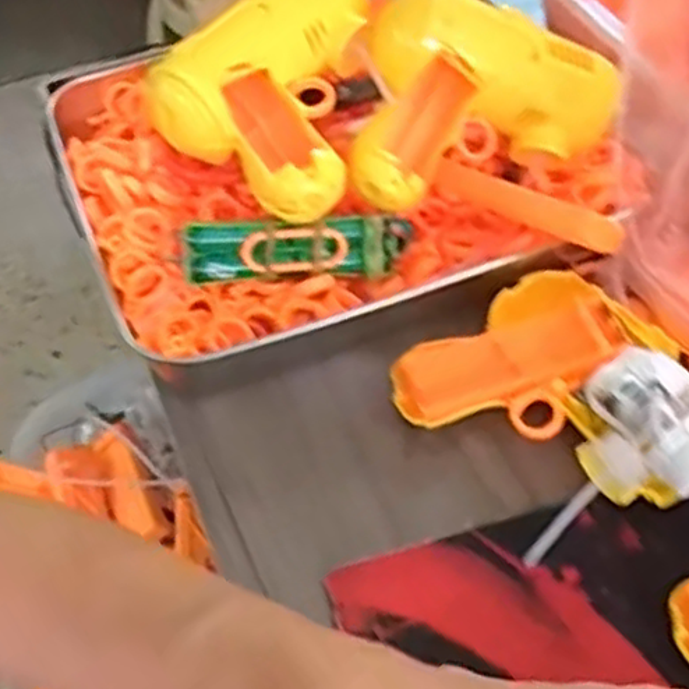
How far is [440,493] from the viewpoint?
1.380 ft

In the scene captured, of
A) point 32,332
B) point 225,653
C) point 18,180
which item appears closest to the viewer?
point 225,653

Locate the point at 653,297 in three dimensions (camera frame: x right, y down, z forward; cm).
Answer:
(16.4, -2.5, 46.1)

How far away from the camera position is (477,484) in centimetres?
42.6

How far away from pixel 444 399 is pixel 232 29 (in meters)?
0.217

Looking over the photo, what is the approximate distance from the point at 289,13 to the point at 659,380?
0.263 m

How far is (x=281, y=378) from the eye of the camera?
1.512ft

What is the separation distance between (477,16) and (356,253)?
13.3cm

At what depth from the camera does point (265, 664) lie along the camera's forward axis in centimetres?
24.4

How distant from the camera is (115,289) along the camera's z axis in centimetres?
44.1

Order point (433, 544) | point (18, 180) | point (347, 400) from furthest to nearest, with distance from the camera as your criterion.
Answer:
point (18, 180) > point (347, 400) > point (433, 544)

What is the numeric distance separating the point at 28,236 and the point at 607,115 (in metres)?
1.272

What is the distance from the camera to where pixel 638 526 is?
1.343 feet

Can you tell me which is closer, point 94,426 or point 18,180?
point 94,426

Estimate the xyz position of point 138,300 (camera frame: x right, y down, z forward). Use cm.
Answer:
(-10.5, -2.3, 43.5)

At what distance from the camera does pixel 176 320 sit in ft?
1.403

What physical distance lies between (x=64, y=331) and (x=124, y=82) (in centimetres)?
87.1

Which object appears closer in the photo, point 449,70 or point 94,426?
point 449,70

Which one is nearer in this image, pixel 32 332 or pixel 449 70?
pixel 449 70

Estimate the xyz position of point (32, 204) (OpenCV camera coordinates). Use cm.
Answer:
(-56.9, -25.6, 153.9)

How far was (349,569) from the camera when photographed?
15.58 inches

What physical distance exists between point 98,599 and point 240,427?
0.593 ft

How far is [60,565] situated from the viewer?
0.920 ft
